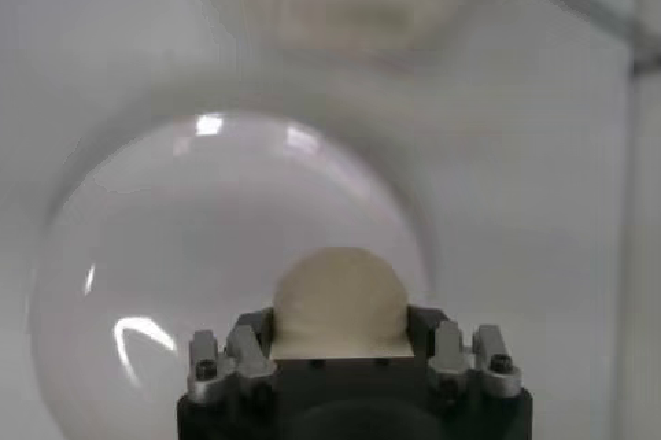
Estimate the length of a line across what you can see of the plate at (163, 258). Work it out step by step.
Actual size ~ 30.3 cm
Opposite edges: (39, 378), (362, 163)
Size in pixels = sqrt((362 - 39)**2 + (378 - 163)**2) = 388 px
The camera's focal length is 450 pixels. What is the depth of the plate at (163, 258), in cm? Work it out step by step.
Distance from the camera = focal length * actual size / size in pixels = 450 * 30.3 / 388 = 35.1 cm
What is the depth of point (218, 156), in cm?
36.9
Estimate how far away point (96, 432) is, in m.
0.349
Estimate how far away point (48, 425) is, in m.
0.359
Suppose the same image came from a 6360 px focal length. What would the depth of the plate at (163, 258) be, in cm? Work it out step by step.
Distance from the camera = focal length * actual size / size in pixels = 6360 * 30.3 / 388 = 496.7 cm
